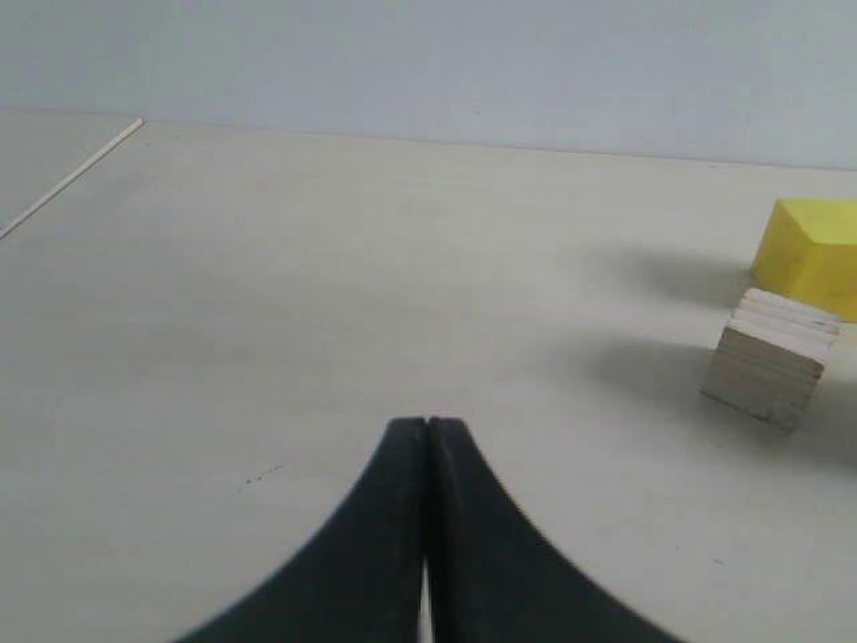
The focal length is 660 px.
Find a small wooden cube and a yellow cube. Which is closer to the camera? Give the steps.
Small wooden cube: at (769, 361), depth ≈ 34.8 cm
Yellow cube: at (805, 261), depth ≈ 41.7 cm
Compare the depths: 34.8 < 41.7
Answer: small wooden cube
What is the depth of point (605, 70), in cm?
61.4
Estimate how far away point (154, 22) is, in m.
0.63
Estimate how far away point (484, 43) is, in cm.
61.0
